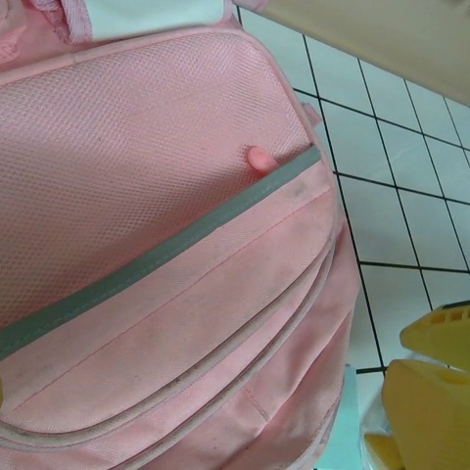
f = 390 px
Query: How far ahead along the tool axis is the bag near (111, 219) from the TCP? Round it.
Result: 8 cm more.
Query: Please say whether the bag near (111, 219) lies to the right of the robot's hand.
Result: no
